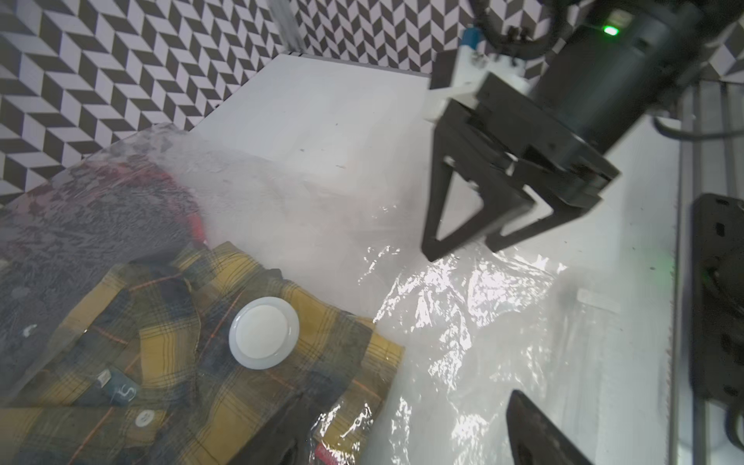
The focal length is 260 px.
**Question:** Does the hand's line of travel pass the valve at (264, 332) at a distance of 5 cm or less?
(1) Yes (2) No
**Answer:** (2) No

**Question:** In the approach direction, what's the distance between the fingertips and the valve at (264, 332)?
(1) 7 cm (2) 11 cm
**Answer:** (2) 11 cm

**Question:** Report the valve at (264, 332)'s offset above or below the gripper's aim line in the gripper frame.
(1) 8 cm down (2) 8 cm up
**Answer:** (1) 8 cm down

